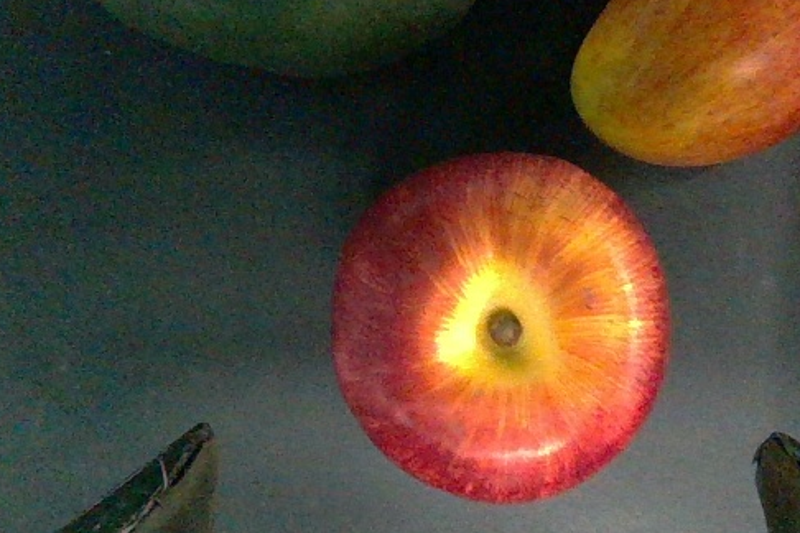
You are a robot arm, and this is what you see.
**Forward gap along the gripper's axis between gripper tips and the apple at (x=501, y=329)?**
3.7 cm

